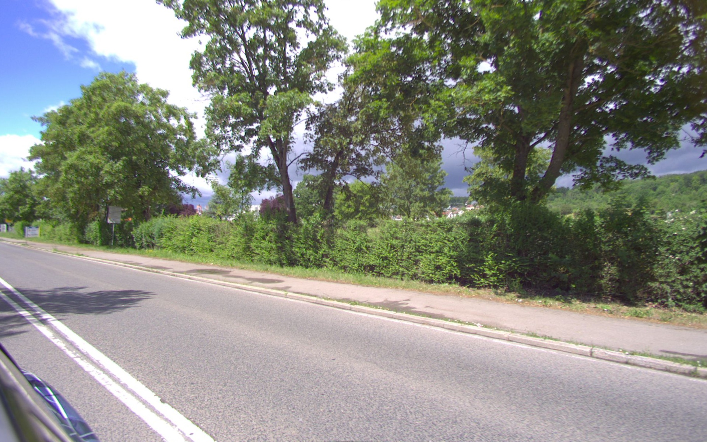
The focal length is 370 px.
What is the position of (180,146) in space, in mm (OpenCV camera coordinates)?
(-12130, -5147, 26674)

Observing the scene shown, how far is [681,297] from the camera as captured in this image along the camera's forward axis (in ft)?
23.4

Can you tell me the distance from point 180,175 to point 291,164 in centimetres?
1913

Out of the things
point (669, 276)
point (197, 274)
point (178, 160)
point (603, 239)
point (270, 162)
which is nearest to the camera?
point (669, 276)

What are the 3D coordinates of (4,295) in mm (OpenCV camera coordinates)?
(-7506, 1615, 8039)

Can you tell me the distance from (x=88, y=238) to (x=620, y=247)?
125ft

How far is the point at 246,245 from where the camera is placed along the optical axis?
16008mm

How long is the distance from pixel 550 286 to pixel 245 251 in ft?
39.8

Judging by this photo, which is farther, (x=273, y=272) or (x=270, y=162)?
(x=270, y=162)

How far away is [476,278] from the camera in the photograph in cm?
954

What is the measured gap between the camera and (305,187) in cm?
1668

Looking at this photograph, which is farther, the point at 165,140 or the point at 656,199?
the point at 165,140

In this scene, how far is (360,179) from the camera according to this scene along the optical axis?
53.3ft

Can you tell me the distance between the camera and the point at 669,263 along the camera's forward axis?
7055mm

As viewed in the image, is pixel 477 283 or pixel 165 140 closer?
pixel 477 283

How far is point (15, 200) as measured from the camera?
51.6 metres

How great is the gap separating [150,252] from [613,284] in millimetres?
21389

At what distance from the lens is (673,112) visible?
7.55 metres

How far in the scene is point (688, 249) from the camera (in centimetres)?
692

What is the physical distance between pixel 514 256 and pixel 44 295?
10.8 m

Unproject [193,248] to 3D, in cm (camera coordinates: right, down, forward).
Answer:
(-800, 147, 1901)

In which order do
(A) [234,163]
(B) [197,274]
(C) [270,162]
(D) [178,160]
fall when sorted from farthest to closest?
1. (D) [178,160]
2. (A) [234,163]
3. (C) [270,162]
4. (B) [197,274]

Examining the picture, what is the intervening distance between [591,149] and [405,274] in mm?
6781
